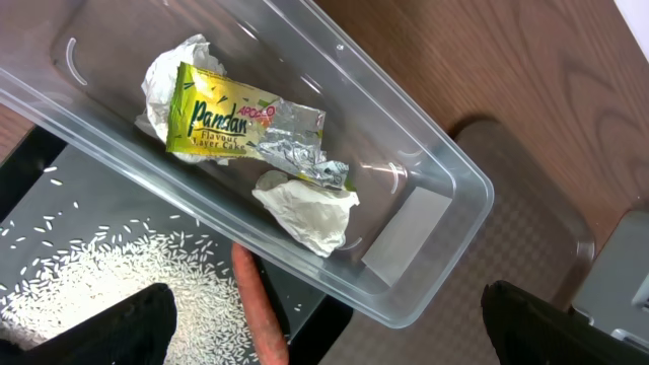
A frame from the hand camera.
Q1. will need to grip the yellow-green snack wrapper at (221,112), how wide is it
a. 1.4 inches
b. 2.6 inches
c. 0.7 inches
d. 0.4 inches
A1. b

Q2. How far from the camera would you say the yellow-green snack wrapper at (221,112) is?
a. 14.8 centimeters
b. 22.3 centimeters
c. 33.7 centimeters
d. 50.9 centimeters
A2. b

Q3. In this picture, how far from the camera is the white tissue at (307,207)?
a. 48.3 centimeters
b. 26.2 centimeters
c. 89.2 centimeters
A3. b

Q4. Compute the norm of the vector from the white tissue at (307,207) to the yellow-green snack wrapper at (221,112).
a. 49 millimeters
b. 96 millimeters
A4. b

